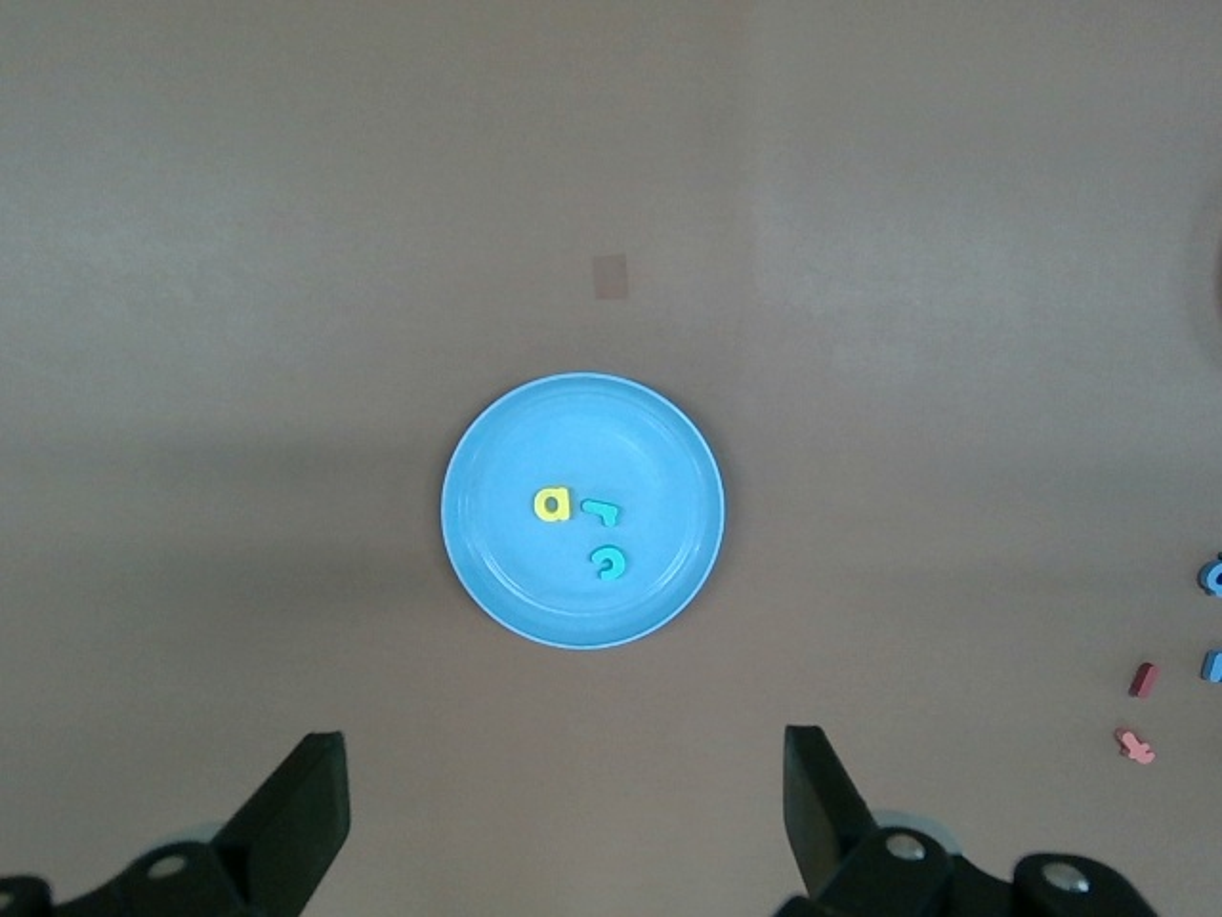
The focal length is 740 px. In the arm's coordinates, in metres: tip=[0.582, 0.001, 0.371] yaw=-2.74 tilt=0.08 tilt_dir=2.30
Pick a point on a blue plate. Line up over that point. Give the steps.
Blue plate: at (583, 497)
Where the gripper would land: (589, 469)
Gap right in the image ≈ -0.005 m
Gap up in the image ≈ -0.021 m
Image right, in the arm's axes = (cos(yaw), sin(yaw)) = (cos(-2.74), sin(-2.74)) = (-0.920, -0.391)
Image up, in the arm's axes = (-sin(yaw), cos(yaw)) = (0.391, -0.920)
Move = gap right × image right + gap up × image up = -0.005 × (-0.920, -0.391) + (-0.021) × (0.391, -0.920) = (-0.004, 0.021) m
Goal = tip + move = (0.582, 0.001) + (-0.004, 0.021) = (0.578, 0.022) m
Distance to move = √((-0.004)² + 0.021²) = 0.021 m
Lined up to begin with (within 0.02 m)? 0.021 ≥ 0.02, so no
